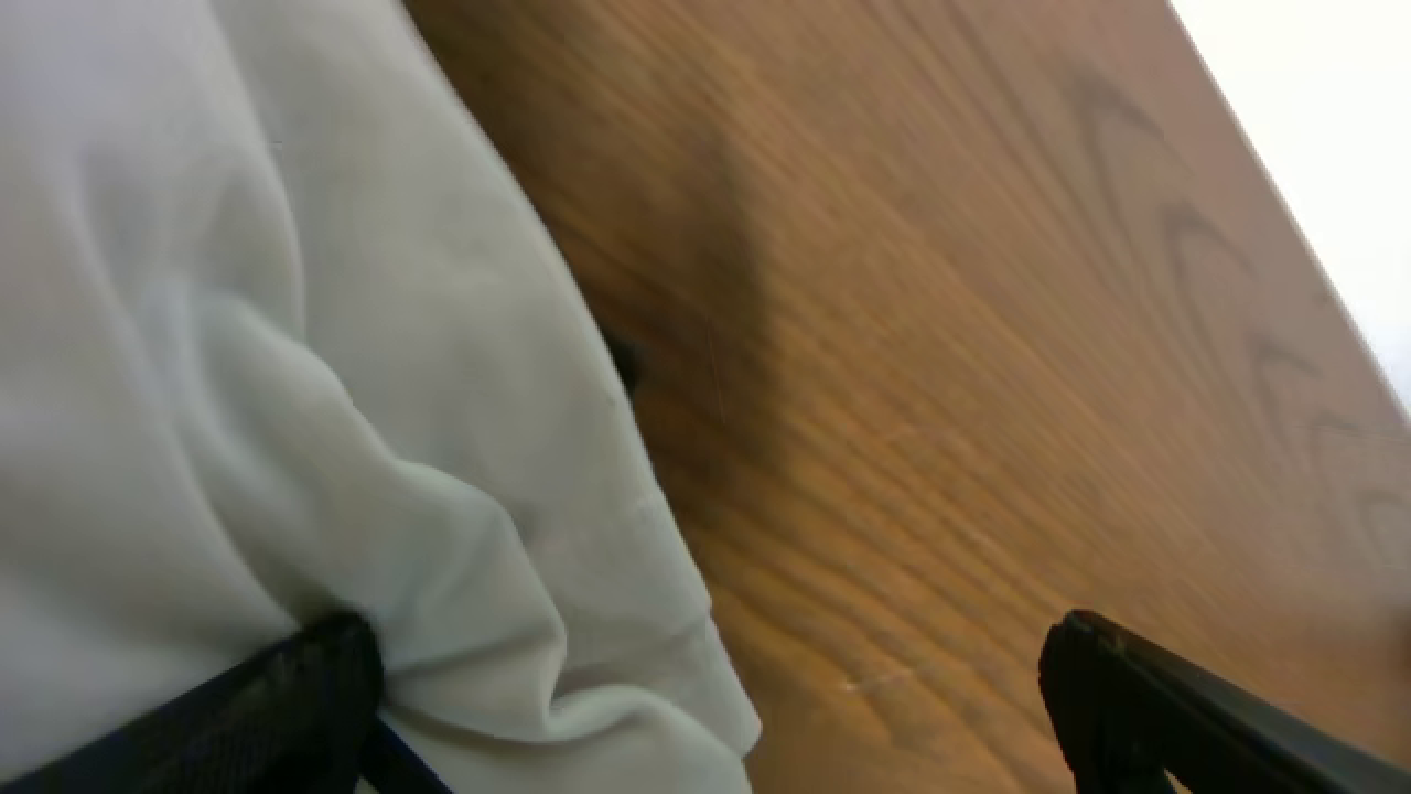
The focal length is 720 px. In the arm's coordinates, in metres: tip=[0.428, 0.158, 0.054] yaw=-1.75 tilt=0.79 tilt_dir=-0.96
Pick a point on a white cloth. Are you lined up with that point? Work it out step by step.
White cloth: at (248, 378)
Spot straight below the gripper: (522, 577)
Error right in the image ≈ -0.051 m
Error up in the image ≈ 0.036 m
Image right, in the arm's axes = (cos(yaw), sin(yaw)) = (cos(-1.75), sin(-1.75)) = (-0.178, -0.984)
Image up, in the arm's axes = (-sin(yaw), cos(yaw)) = (0.984, -0.178)
Move = error right × image right + error up × image up = -0.051 × (-0.178, -0.984) + 0.036 × (0.984, -0.178) = (0.045, 0.044) m
Target = tip + move = (0.428, 0.158) + (0.045, 0.044) = (0.473, 0.202) m
Length of the move = √(0.045² + 0.044²) = 0.063 m
Lined up (within 0.02 m)? 0.063 ≥ 0.02, so no
